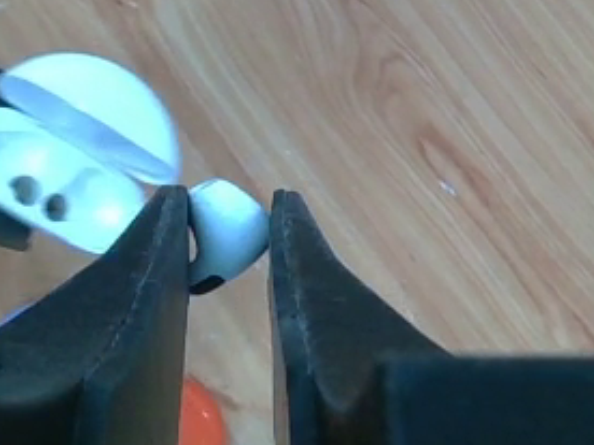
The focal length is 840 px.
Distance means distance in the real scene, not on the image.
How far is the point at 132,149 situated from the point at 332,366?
0.124 metres

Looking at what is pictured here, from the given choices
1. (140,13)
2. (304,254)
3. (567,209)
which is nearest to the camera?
(304,254)

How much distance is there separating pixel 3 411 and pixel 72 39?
1.200 feet

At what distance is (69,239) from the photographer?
0.196m

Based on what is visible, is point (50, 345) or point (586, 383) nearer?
point (586, 383)

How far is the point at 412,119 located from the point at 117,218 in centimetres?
24.7

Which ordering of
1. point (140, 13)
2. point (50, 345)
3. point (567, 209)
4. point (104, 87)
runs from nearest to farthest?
1. point (50, 345)
2. point (104, 87)
3. point (140, 13)
4. point (567, 209)

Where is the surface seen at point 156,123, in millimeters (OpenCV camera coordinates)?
(-33, -23, 191)

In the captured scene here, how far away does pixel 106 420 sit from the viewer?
0.065m

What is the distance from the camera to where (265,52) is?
16.08 inches

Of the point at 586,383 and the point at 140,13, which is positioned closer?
the point at 586,383

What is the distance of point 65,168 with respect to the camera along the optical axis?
19.3cm

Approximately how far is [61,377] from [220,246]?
2.98 inches

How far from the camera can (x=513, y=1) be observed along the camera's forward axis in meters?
0.452

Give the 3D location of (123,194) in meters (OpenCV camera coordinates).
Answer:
(-0.041, -0.007, 0.200)

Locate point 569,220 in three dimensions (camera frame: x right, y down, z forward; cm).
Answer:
(13.6, -0.2, 42.7)

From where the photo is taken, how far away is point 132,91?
0.189 meters

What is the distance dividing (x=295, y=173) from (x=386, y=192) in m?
0.045

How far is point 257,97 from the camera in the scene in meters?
0.402

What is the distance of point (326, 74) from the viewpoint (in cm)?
41.4

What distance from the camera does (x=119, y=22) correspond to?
39.3 cm

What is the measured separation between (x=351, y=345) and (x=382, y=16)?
0.369m

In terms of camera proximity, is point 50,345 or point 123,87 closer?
point 50,345
